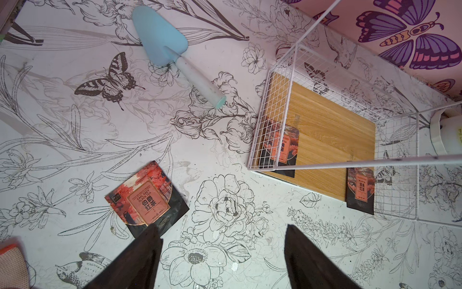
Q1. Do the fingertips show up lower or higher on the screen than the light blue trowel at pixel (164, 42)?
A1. lower

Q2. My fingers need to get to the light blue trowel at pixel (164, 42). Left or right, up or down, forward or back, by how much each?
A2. 3.9 inches to the left; 4.1 inches up; 10.0 inches forward

